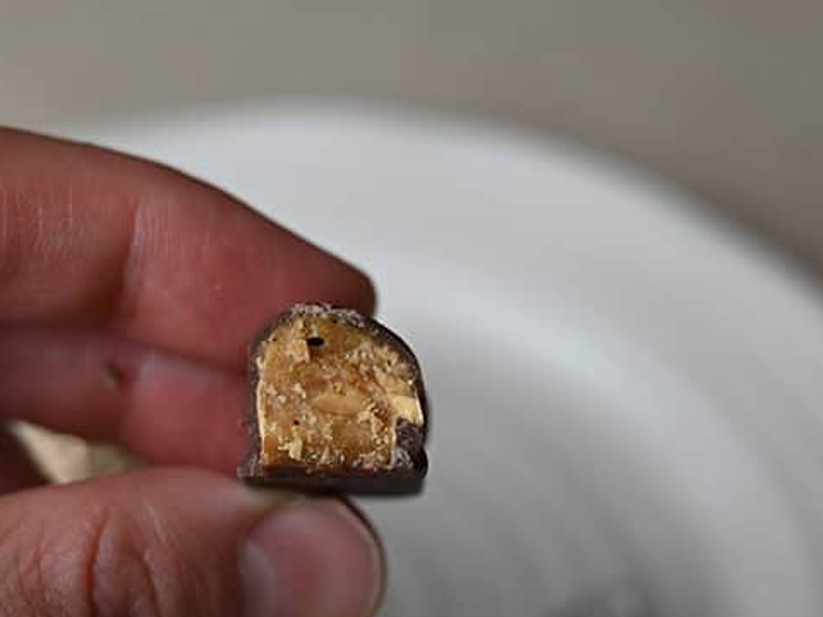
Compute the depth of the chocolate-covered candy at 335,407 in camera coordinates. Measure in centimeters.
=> 30.3
